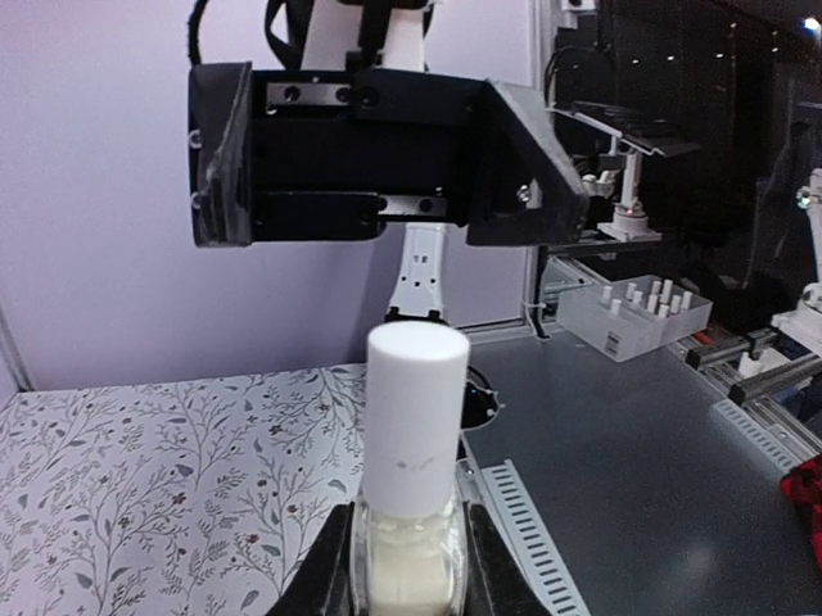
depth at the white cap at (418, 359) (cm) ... 5.9
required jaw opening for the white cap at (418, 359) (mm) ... 14
